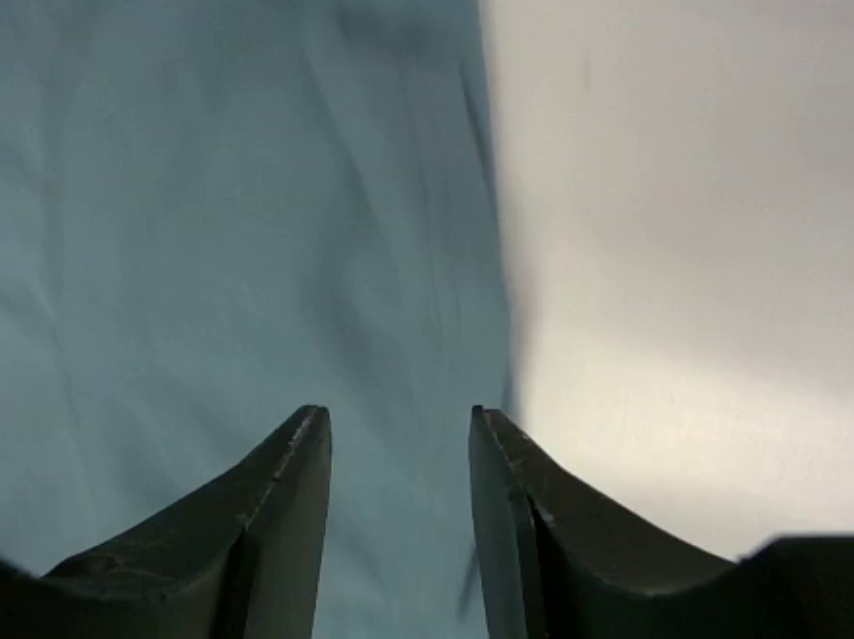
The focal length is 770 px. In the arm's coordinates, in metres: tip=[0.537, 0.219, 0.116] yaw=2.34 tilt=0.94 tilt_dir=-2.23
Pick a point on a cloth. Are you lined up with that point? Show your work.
Cloth: at (172, 203)
Spot straight below the gripper: (465, 402)
Gap right in the picture ≈ -0.107 m
Gap up in the picture ≈ 0.072 m
Picture right, in the arm's axes = (cos(yaw), sin(yaw)) = (cos(2.34), sin(2.34)) = (-0.696, 0.718)
Picture up, in the arm's axes = (-sin(yaw), cos(yaw)) = (-0.718, -0.696)
Move = gap right × picture right + gap up × picture up = -0.107 × (-0.696, 0.718) + 0.072 × (-0.718, -0.696) = (0.023, -0.127) m
New position = tip + move = (0.537, 0.219) + (0.023, -0.127) = (0.560, 0.092) m
Distance to move = √(0.023² + (-0.127)²) = 0.129 m
Lined up (within 0.02 m)? 0.129 ≥ 0.02, so no
